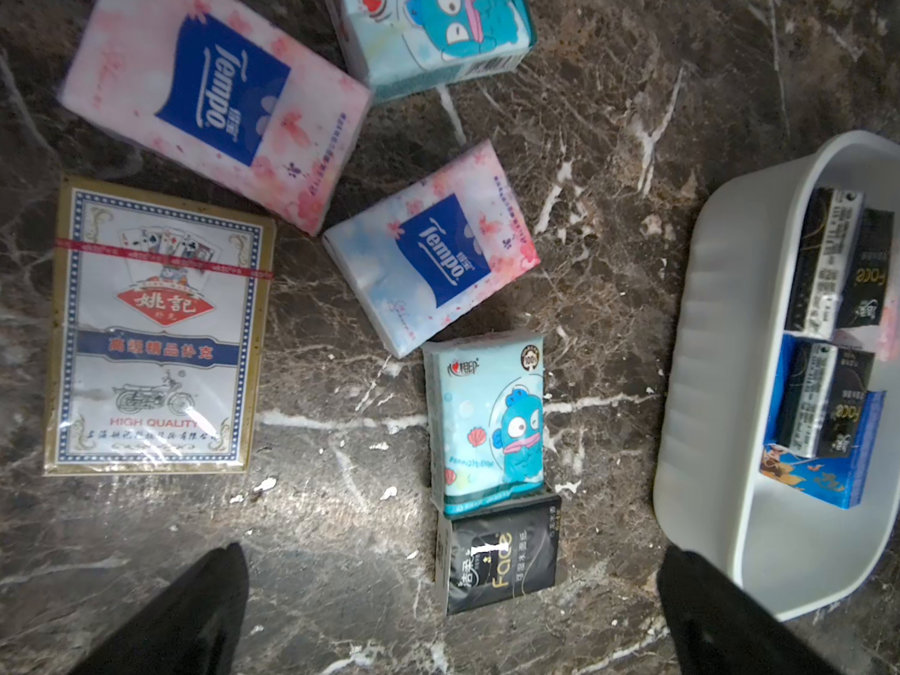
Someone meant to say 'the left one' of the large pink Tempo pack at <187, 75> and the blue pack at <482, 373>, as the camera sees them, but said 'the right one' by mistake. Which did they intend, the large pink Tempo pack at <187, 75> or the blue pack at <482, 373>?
the large pink Tempo pack
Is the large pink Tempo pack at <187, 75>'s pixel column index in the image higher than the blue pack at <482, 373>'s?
no
